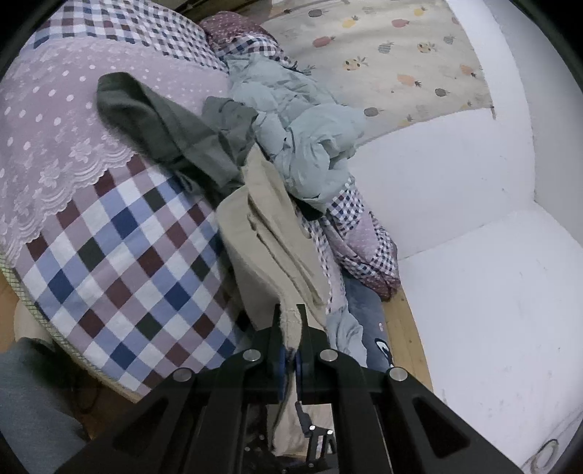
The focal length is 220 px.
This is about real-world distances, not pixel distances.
The vector from point (455, 375) to point (466, 270) has a length of 84 centimetres.
The camera sees point (455, 375) at a depth of 86 centimetres.
Of point (416, 249) and point (466, 270), the one sitting further away is point (416, 249).
The camera's distance to point (403, 232) comes out to 162 centimetres.
The distance from the camera to point (437, 359) is 101 centimetres.
